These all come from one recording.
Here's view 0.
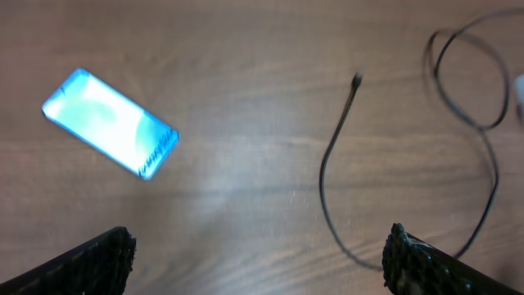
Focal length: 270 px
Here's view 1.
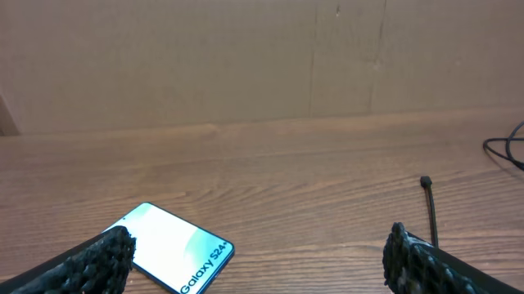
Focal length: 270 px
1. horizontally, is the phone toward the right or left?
left
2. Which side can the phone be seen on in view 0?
left
